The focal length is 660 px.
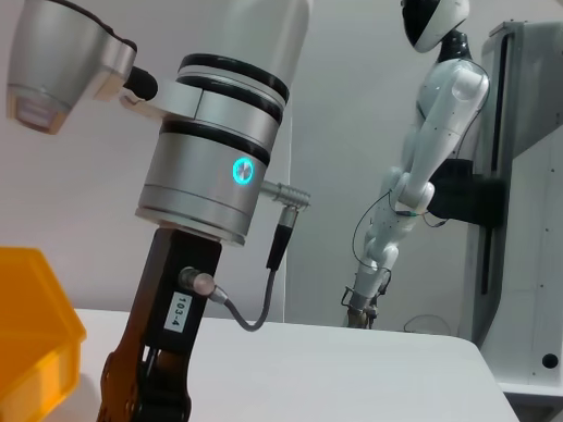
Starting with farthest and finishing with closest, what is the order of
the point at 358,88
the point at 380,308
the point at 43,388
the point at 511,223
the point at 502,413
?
1. the point at 358,88
2. the point at 380,308
3. the point at 511,223
4. the point at 502,413
5. the point at 43,388

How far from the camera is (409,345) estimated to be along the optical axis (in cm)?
66.9

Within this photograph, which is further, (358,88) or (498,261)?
(358,88)

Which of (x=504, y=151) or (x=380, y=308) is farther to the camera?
(x=380, y=308)

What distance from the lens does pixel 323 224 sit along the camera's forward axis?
2.786m

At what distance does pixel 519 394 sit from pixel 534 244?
0.427 meters

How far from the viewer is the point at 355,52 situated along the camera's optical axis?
8.899 ft

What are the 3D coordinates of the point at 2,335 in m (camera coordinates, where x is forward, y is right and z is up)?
(0.460, -0.195, -0.087)

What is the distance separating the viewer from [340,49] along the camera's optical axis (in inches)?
106.74

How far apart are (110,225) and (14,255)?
12.25 inches

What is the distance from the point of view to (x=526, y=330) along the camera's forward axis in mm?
1924

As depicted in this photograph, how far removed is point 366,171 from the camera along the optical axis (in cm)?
276.4

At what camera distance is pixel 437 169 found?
192.2 cm

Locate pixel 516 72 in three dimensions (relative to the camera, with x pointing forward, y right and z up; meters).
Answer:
(1.913, 0.661, 0.391)

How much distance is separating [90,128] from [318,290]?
213.6 centimetres

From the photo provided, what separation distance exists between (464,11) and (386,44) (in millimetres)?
745

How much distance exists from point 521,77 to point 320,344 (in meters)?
1.485

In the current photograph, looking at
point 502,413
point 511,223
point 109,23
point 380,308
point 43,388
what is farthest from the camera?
point 380,308

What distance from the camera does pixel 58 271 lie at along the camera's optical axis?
30.61 inches

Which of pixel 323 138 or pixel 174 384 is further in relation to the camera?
pixel 323 138

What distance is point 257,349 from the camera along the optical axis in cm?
63.4

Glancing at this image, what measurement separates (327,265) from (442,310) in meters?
0.570

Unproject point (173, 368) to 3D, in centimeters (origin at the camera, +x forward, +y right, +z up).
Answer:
(31.3, -5.1, -7.5)
